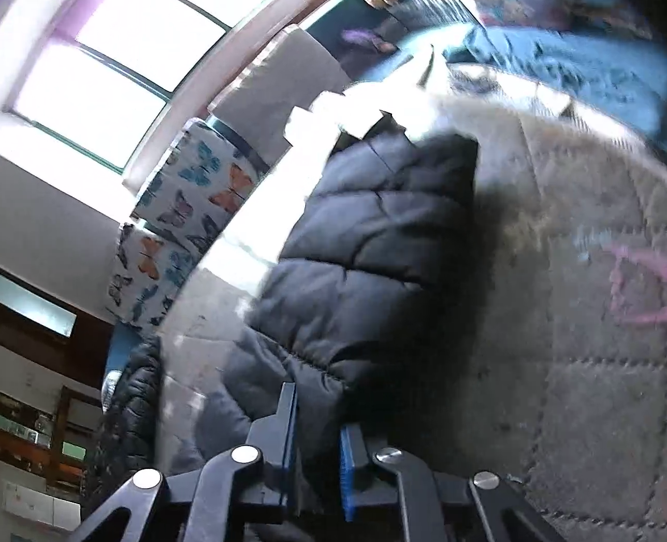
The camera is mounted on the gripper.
range to pixel x=203, y=397 (mm) = 247
which nearer pixel x=49, y=409 or pixel x=353, y=254 = pixel x=353, y=254
pixel x=237, y=158-pixel x=519, y=464 closer to camera = pixel x=519, y=464
estimated 3D distance, pixel x=366, y=367 to pixel x=519, y=464 (mm) = 67
pixel x=332, y=75 depth (mm) = 1317
